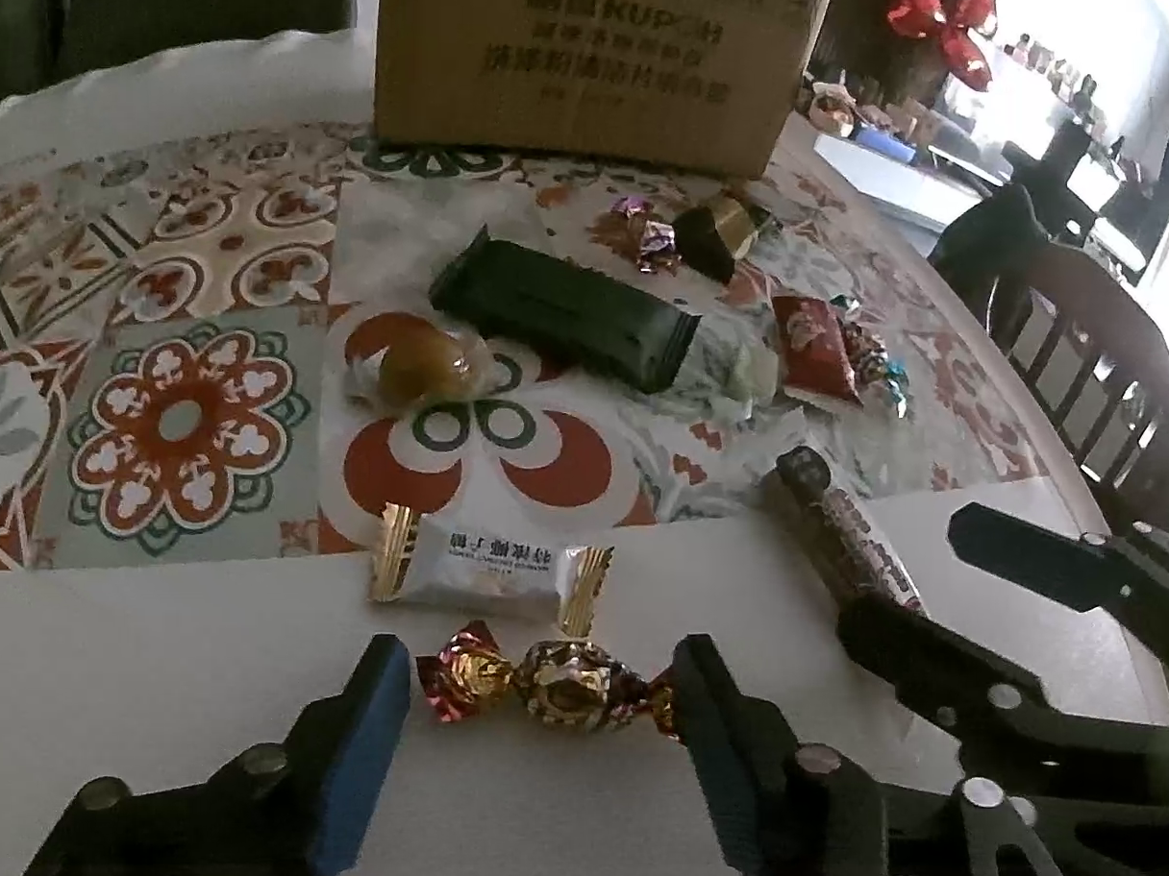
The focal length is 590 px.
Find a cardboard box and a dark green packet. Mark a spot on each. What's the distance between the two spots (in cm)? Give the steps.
Cardboard box: at (546, 18), depth ≈ 21.2 cm
Dark green packet: at (573, 313), depth ≈ 19.2 cm
Gap across the image ≈ 16.5 cm
Depth gap = 21.2 - 19.2 = 2.0 cm
Straight-line distance = √(gap across the image² + depth gap²) = √(16.5² + 2.0²) = 16.6 cm
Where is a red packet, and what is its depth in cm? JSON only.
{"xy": [813, 352], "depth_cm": 19.8}
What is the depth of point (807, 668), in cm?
14.6
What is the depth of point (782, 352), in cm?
22.1
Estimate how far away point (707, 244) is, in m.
0.238
